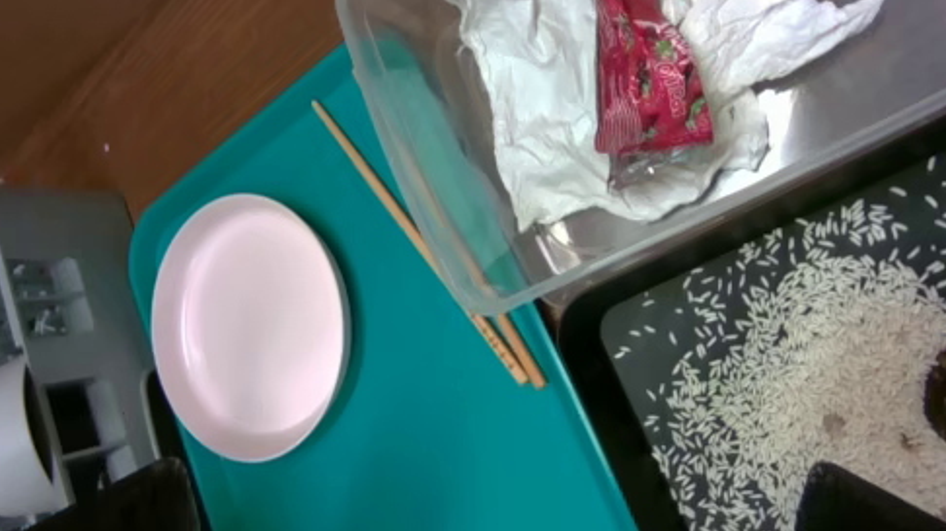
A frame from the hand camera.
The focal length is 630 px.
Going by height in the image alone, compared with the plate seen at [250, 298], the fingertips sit lower.
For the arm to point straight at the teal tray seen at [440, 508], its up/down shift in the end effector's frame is 9 inches down.
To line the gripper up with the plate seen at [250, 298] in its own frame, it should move 7 inches left and 6 inches down.
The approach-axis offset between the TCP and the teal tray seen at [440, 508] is 9 inches.
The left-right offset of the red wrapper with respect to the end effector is 3 inches right.
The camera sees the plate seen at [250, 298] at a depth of 18 inches.
